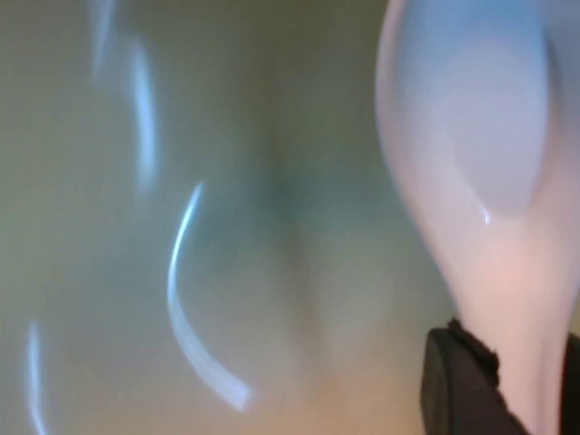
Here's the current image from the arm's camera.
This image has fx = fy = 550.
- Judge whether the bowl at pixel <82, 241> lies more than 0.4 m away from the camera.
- Nope
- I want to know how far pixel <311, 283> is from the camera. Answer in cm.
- 21 cm
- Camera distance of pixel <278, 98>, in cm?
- 18 cm
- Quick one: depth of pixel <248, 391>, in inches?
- 9 in
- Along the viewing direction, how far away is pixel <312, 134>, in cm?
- 19 cm
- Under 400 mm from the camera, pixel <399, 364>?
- Yep
